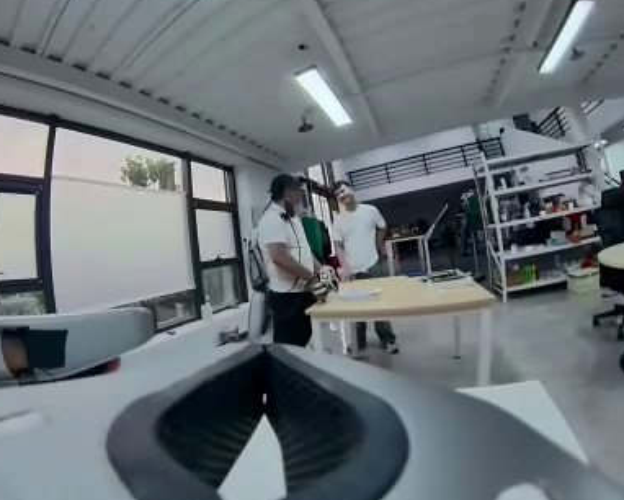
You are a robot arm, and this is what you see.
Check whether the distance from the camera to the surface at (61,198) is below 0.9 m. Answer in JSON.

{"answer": false}

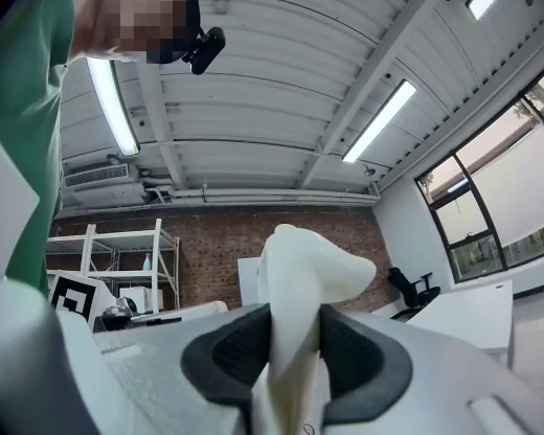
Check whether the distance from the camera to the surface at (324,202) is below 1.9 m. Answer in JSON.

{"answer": false}

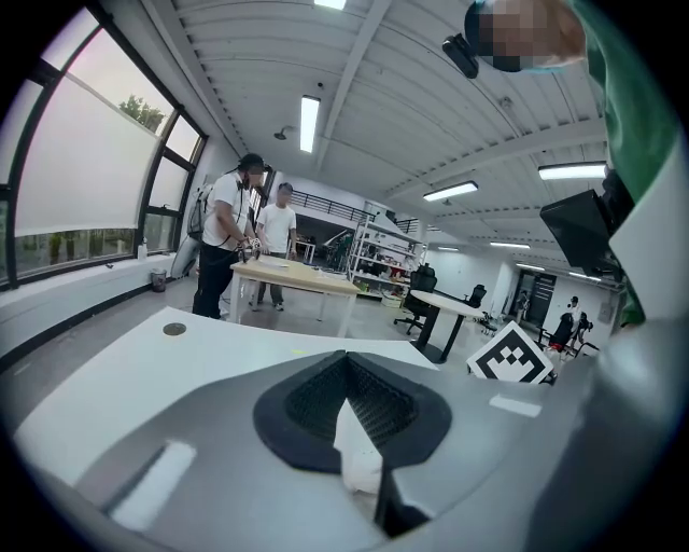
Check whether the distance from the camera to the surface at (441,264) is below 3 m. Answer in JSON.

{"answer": false}

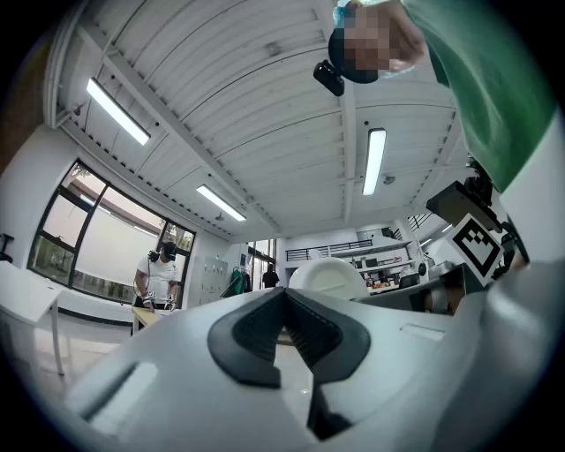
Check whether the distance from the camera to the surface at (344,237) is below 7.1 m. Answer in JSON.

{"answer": true}

